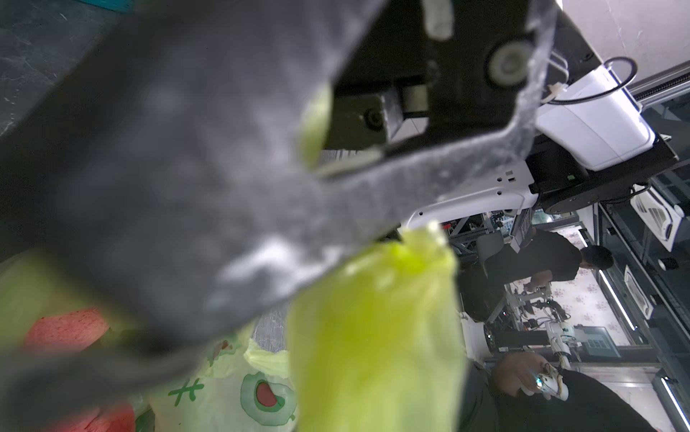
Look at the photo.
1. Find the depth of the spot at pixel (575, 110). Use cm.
21.4 centimetres
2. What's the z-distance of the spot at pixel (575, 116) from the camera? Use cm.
21.9 centimetres
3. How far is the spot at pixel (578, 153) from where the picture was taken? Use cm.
26.0 centimetres
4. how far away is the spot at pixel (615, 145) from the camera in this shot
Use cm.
25.0 centimetres
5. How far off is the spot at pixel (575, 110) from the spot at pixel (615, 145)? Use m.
0.087 metres
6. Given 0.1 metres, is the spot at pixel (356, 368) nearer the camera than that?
yes
